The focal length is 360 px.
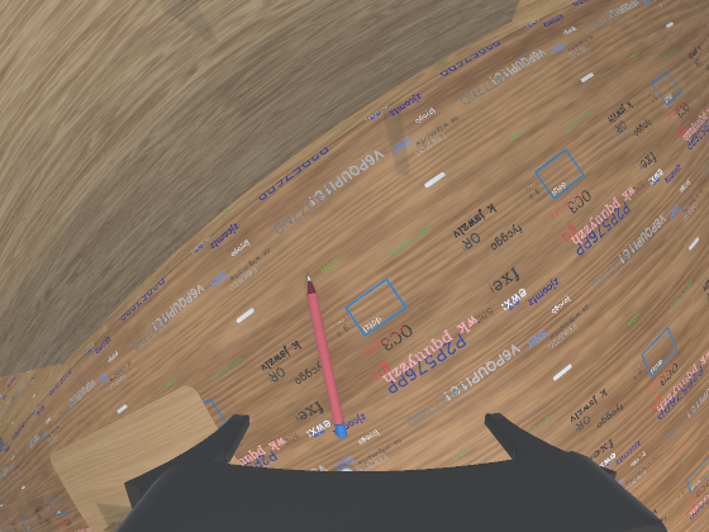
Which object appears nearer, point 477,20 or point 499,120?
point 499,120

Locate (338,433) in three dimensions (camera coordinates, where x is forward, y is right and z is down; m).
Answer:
(0.233, -0.011, 0.116)

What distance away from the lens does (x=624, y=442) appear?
0.686 feet

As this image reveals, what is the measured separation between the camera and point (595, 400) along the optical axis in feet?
0.707

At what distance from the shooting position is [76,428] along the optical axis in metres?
0.275

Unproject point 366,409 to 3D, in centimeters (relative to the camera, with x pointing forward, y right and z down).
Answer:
(23.8, 0.8, 10.0)

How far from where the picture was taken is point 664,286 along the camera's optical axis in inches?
8.28

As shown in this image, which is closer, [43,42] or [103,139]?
[43,42]

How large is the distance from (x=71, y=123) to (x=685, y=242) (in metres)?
0.722

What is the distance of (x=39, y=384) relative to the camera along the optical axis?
1.072 m

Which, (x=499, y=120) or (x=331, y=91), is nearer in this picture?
(x=499, y=120)

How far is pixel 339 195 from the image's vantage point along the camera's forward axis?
0.246 meters

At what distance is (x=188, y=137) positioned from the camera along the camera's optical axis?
60.4 centimetres

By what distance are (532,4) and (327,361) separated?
1.267 m

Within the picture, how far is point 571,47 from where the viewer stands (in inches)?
8.88

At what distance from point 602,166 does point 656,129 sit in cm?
7.8

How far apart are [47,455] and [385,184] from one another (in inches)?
19.09

